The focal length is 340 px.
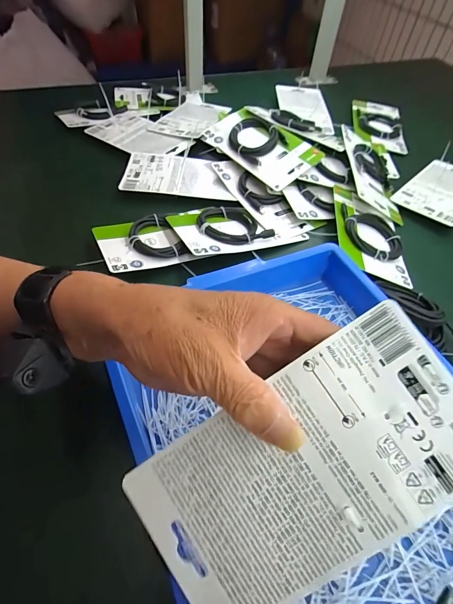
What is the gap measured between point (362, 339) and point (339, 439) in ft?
0.176

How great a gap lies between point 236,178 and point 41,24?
227.6 cm

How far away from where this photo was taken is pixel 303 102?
72.7cm

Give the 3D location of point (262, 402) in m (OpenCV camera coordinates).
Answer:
(0.018, 0.049, 0.166)

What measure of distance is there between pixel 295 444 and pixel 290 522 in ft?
0.158

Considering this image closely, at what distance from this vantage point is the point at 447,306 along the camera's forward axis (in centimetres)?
44.2

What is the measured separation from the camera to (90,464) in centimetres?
34.3

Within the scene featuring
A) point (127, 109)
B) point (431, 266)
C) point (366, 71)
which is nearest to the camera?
point (431, 266)

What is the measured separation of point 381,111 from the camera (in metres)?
0.707

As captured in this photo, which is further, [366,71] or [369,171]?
[366,71]

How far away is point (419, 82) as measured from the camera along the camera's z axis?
2.979 ft

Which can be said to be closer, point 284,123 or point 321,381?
point 321,381

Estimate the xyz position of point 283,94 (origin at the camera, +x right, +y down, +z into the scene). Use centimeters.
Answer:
(12.5, -45.0, 73.3)

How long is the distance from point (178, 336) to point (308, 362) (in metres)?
0.072

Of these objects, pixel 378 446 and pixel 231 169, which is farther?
pixel 231 169

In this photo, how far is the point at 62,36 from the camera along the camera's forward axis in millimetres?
2190

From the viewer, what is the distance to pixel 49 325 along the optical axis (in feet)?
0.749

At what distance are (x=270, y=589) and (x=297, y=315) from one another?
0.468 feet

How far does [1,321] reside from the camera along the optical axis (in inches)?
11.97

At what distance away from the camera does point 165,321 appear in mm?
178

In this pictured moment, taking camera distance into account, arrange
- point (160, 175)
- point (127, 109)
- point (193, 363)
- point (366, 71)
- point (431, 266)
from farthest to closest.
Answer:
point (366, 71)
point (127, 109)
point (160, 175)
point (431, 266)
point (193, 363)

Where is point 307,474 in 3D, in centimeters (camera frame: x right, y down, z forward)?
(4.2, 9.1, 17.7)

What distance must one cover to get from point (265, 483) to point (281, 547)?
3.2 centimetres
